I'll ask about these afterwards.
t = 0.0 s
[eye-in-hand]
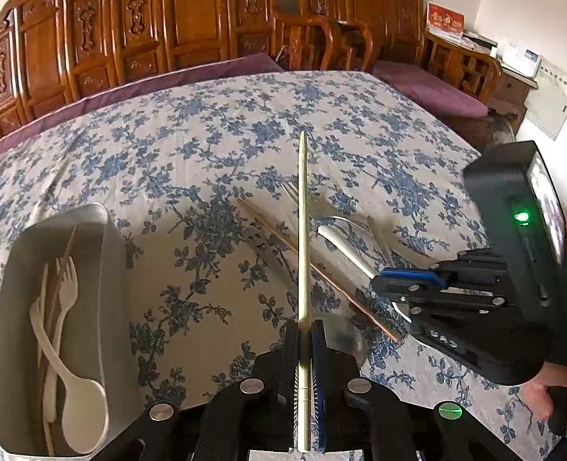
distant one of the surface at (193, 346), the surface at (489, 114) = surface at (489, 114)
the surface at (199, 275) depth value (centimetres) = 24.3
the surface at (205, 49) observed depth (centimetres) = 102.3
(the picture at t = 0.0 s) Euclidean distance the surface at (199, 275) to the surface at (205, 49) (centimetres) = 114.9
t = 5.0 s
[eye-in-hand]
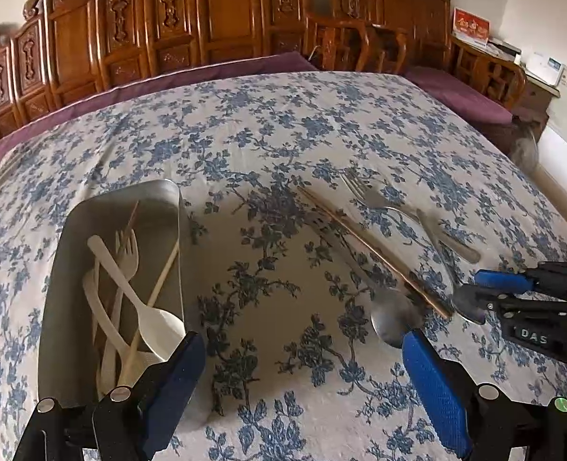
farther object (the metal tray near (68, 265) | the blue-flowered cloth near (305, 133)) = blue-flowered cloth
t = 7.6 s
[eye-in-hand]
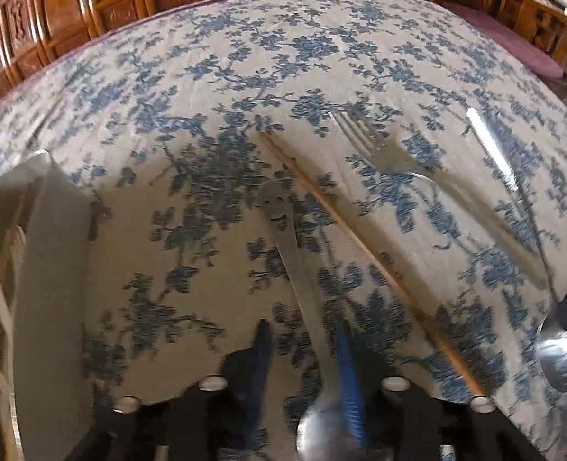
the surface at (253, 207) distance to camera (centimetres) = 16.2
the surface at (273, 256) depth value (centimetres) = 14.6
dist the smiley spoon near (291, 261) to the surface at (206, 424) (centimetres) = 9.4
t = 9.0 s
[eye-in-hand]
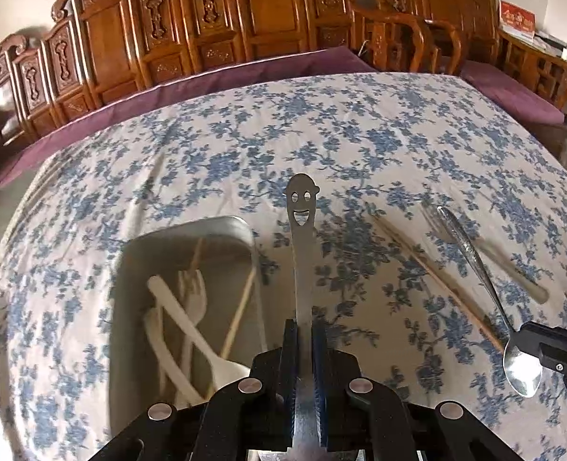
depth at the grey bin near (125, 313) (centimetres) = 21.1
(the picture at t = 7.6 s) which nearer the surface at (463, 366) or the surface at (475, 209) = surface at (463, 366)
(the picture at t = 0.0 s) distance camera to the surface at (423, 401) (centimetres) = 16.9
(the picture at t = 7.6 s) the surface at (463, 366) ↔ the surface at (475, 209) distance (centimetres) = 9.8
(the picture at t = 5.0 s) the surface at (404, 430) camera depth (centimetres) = 15.8
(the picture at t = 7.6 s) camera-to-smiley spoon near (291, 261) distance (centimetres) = 14.4
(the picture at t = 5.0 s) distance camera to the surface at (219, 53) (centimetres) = 105.7
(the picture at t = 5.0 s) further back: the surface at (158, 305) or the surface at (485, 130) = surface at (485, 130)
